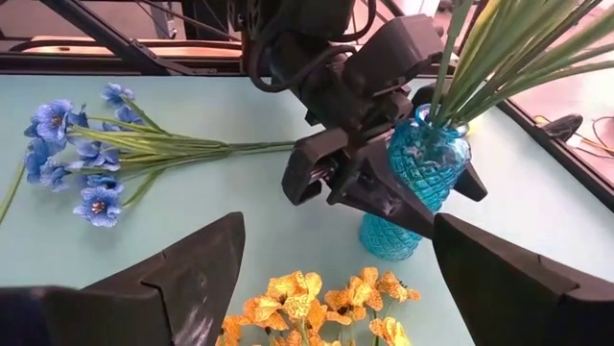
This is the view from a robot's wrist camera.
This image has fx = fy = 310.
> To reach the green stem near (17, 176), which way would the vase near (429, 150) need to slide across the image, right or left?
left
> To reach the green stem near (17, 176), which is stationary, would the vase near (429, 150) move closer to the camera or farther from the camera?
farther
